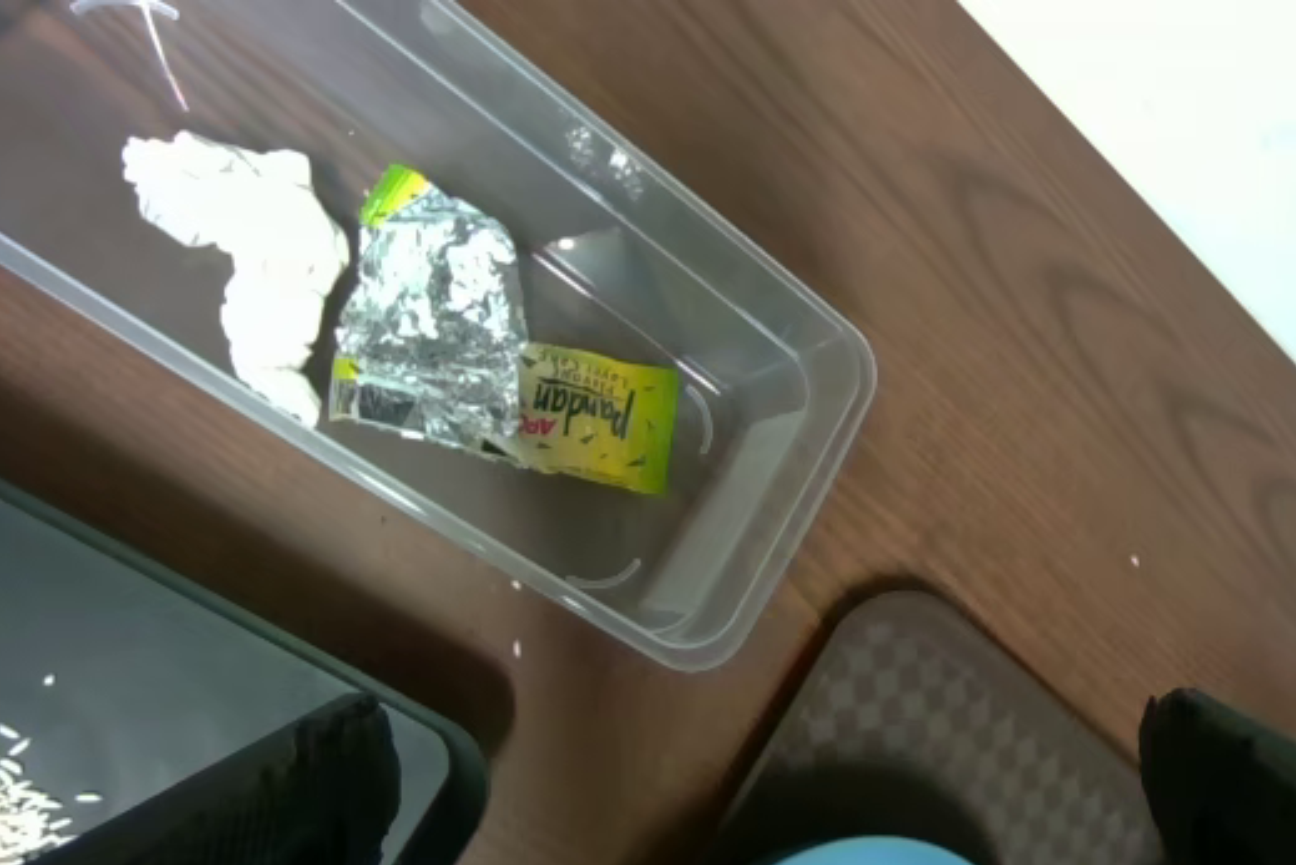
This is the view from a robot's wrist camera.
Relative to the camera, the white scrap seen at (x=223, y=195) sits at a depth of 267 millimeters.
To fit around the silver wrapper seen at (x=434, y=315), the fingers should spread 62 millimeters.
